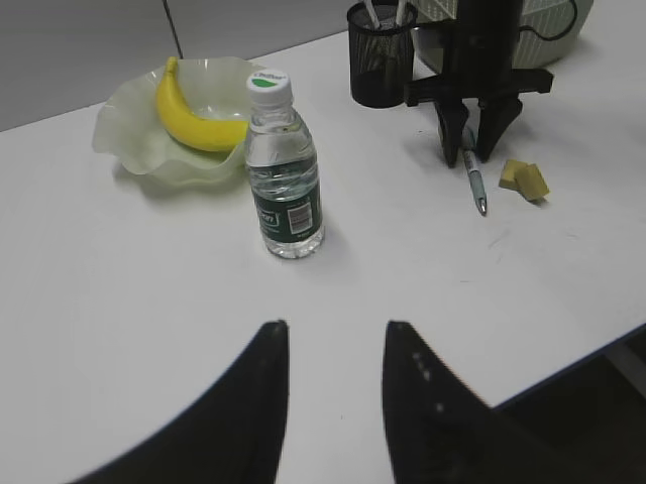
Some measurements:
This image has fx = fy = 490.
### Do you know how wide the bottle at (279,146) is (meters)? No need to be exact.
0.05 meters

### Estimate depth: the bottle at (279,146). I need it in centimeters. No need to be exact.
37 centimeters

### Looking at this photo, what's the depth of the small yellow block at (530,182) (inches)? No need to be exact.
19 inches

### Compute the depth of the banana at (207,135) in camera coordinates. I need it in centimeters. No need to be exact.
54 centimeters

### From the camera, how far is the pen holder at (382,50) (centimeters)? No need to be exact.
56 centimeters

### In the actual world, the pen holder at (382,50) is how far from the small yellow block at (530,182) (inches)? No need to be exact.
9 inches

